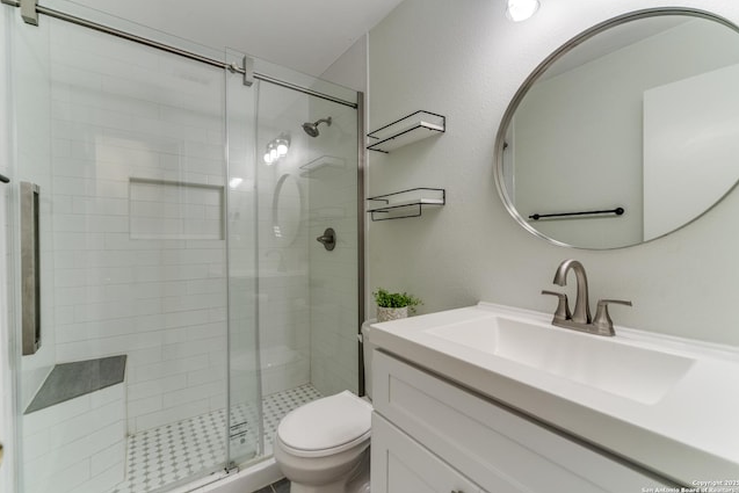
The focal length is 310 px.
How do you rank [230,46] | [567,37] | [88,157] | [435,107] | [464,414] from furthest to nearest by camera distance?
[230,46], [88,157], [435,107], [567,37], [464,414]

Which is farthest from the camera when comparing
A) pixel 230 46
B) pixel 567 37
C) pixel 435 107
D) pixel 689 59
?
pixel 230 46

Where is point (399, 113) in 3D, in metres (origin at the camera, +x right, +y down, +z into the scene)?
(0.16, -0.73, 1.67)

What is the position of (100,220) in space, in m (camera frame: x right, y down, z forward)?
(-1.55, -0.15, 1.76)

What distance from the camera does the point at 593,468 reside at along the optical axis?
0.47m

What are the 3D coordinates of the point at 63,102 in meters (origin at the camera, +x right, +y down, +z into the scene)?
(-1.59, -0.74, 1.59)

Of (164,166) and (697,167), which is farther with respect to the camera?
(164,166)

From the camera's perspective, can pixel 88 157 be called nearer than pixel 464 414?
No

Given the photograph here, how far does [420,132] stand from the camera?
146 centimetres

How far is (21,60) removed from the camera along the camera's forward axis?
4.12ft

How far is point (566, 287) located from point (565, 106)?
0.60 metres

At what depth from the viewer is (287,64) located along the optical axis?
2.26 metres

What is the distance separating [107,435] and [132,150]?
5.13 feet

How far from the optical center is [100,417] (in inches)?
60.9

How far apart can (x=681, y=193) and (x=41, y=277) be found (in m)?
2.35

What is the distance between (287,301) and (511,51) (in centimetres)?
173

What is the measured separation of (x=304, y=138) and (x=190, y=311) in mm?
1370

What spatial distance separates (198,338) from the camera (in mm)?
2055

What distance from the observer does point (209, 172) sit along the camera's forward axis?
2058mm

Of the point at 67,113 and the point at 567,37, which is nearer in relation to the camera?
the point at 567,37

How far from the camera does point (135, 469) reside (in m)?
1.55

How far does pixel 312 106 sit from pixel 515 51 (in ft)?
4.15

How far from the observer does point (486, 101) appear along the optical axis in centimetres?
123
